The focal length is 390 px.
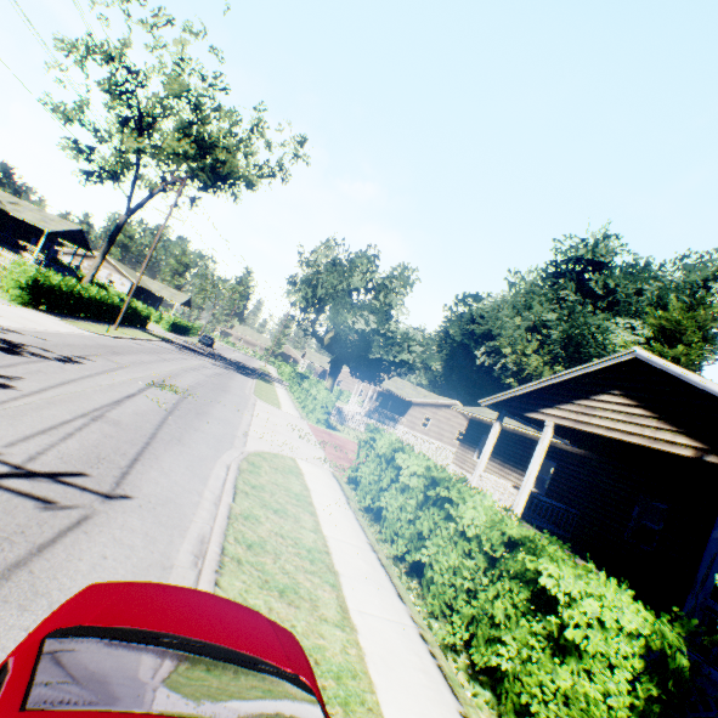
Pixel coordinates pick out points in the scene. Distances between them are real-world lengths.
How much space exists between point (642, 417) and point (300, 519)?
845cm

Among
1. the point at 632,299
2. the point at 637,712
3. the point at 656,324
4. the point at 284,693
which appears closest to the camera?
the point at 284,693

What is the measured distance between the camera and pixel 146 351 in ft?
76.9

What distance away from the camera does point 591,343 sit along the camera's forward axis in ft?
149

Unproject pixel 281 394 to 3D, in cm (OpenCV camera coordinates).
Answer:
(-659, 304, 3275)

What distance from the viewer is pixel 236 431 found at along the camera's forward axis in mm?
13178

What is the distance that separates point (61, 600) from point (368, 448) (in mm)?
9473

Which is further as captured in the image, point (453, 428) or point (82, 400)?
point (453, 428)

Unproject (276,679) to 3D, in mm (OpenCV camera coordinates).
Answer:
(-511, 1987, 2368)

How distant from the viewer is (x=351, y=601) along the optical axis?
224 inches

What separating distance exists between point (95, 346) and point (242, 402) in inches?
279

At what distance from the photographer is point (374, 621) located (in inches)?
215

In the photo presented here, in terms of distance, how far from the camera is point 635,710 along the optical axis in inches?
155

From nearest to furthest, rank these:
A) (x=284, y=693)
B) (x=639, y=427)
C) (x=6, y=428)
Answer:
1. (x=284, y=693)
2. (x=6, y=428)
3. (x=639, y=427)

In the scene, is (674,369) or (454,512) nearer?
(454,512)

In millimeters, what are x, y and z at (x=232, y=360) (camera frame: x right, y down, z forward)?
(-16778, 248, 51211)

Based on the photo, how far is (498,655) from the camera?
5.03 m

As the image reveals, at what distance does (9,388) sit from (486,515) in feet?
33.1

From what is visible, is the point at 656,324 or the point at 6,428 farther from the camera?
the point at 656,324

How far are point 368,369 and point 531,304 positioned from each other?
125 feet

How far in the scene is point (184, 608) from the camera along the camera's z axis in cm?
279

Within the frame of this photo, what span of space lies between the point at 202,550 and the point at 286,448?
27.2 ft

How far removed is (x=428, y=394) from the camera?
175 ft
